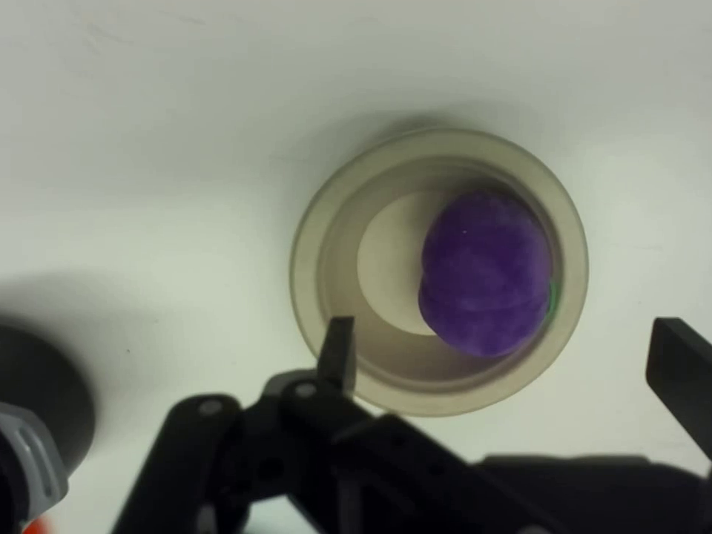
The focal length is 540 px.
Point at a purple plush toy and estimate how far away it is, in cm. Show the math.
Location: (486, 274)
Edges: (477, 357), (495, 189)
Size in pixels = √((495 − 477)² + (357 − 189)²) = 169 px
True size ≈ 8.6 cm
Depth = focal length × true size ÷ size in pixels = 540 × 8.6 ÷ 169 = 27.5 cm
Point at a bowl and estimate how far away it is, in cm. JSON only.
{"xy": [388, 270], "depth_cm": 31.8}
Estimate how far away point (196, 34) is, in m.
0.28
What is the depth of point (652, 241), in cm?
32.3
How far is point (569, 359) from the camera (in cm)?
34.4
